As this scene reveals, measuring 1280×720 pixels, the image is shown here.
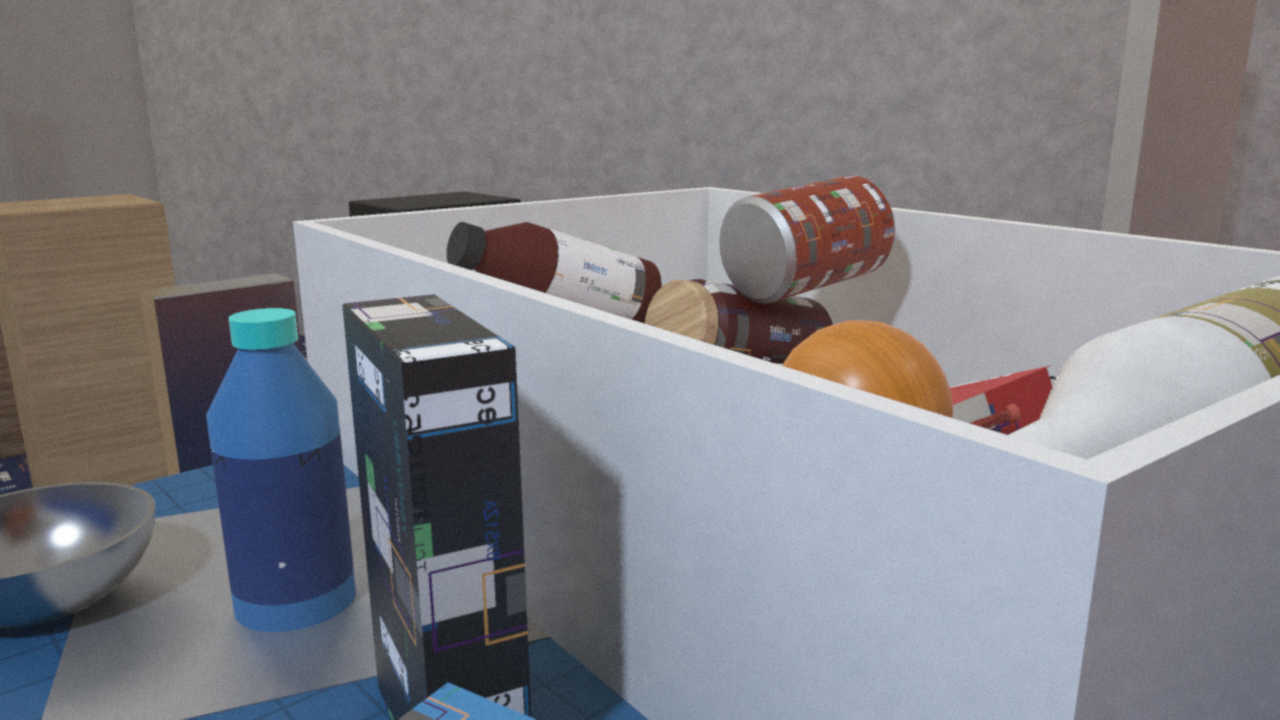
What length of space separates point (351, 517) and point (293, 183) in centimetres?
408.4

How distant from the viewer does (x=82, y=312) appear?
6.646 feet

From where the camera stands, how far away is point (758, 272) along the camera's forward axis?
64.0 centimetres

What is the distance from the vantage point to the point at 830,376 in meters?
0.381

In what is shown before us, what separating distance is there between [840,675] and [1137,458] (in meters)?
0.119

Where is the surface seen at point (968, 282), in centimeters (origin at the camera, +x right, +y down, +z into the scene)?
(24.1, -5.7, 68.8)

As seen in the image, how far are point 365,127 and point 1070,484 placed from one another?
4.232 m

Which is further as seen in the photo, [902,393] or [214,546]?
[214,546]

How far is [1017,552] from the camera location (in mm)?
243

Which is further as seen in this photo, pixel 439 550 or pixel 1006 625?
pixel 439 550

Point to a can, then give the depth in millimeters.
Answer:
(806,237), 619 millimeters

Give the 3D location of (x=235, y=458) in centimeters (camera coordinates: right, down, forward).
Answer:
(-19.1, 4.7, 44.4)

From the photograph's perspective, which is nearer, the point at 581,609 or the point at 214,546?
the point at 581,609

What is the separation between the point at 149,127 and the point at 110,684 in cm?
476.7

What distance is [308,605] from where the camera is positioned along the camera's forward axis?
47.0 cm

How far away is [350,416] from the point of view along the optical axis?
2.139 ft

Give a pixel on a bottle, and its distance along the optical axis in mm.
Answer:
(280,480), 448 mm

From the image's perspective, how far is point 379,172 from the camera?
13.612 ft

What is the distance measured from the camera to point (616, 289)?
660mm
